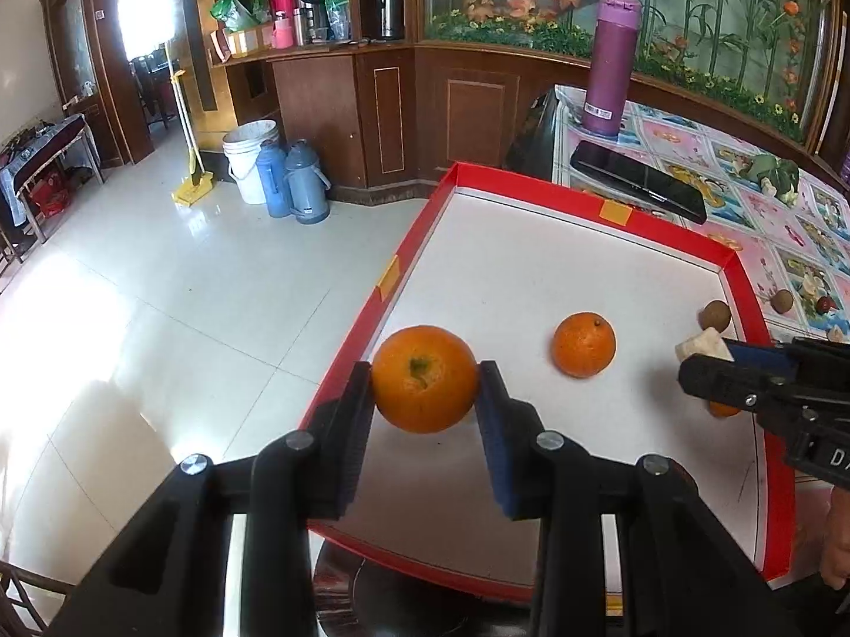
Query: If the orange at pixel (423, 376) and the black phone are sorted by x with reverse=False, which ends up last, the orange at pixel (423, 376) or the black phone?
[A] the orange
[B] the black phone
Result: B
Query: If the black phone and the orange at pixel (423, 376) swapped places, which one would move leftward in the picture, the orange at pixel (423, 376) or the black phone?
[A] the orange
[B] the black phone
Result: B
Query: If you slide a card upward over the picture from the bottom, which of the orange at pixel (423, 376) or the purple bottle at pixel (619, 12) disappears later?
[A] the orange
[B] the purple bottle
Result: B
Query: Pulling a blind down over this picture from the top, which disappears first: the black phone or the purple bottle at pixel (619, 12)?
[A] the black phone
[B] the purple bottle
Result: B
